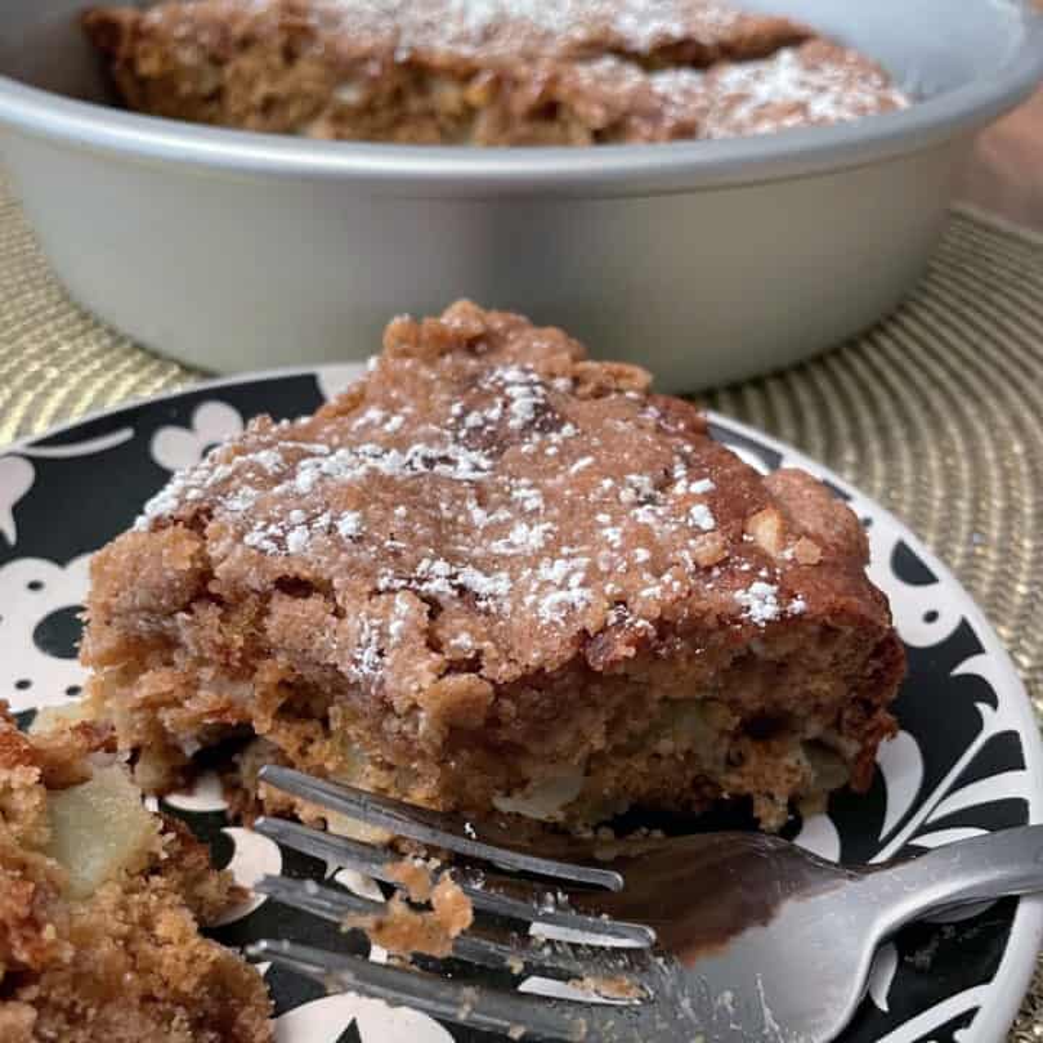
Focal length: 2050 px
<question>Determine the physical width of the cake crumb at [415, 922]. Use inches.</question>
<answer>Approx. 0.4 in</answer>
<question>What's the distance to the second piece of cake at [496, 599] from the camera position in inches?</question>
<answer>Approx. 9.3 in</answer>
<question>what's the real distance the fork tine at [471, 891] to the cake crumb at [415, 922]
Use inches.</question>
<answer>Approx. 0.3 in</answer>
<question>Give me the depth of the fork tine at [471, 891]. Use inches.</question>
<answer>Approx. 8.9 in</answer>
